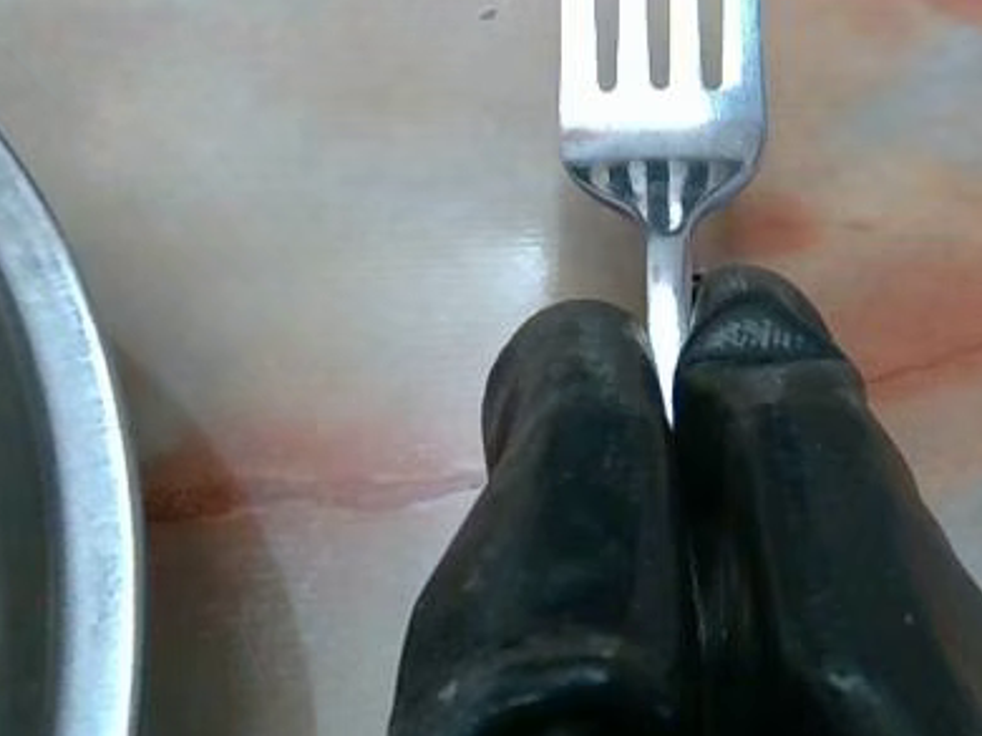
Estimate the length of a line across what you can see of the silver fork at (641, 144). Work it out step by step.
Actual size ≈ 2.4 cm
Opposite edges: (562, 144), (761, 144)
Size in the image = 761 − 562 = 199 px
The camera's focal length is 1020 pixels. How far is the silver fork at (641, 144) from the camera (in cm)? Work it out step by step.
Depth = focal length × actual size / size in the image = 1020 × 2.4 / 199 = 12.3 cm
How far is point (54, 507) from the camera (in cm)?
8.5
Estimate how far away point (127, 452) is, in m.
0.09
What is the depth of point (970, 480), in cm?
11.8
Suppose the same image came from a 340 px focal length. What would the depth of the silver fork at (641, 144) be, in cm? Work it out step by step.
Depth = focal length × actual size / size in the image = 340 × 2.4 / 199 = 4.1 cm
